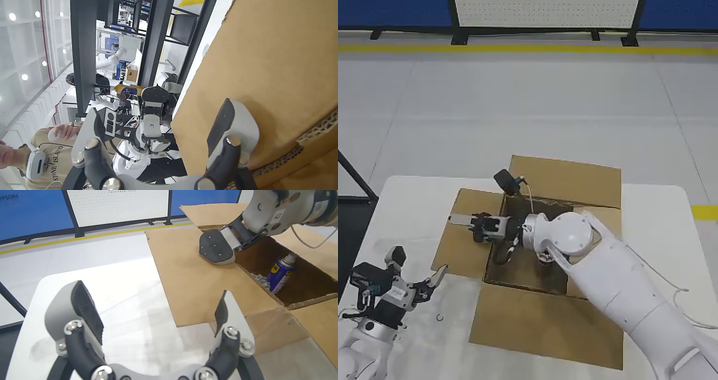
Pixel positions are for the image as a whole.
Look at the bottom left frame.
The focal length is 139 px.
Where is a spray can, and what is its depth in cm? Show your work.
Position in the image: (281, 273)
Edges: (273, 266), (289, 278)
Span in the image = sqrt((289 - 273)^2 + (278 - 266)^2) = 20 px
Physical span ≈ 4.6 cm
Distance from the camera = focal length * physical span / span in the image = 139 * 4.6 / 20 = 32.0 cm
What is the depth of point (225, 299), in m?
0.113
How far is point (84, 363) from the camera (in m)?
0.061
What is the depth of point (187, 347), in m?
0.274
